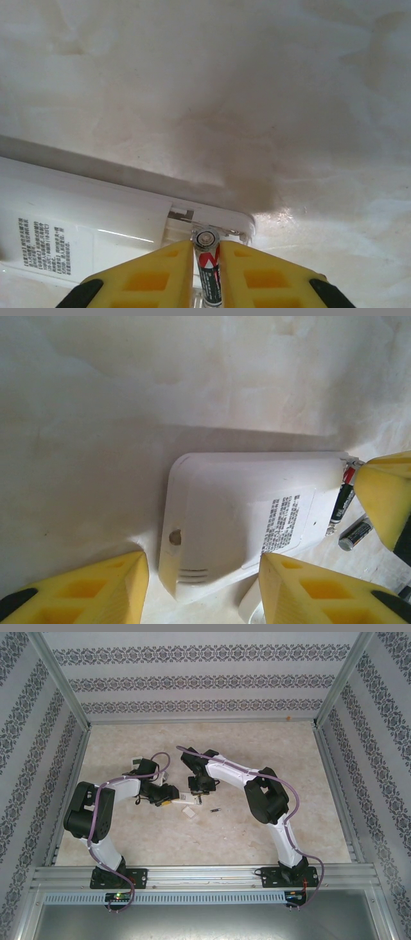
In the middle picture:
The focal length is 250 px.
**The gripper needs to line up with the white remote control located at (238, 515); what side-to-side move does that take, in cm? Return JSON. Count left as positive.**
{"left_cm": -1.2}

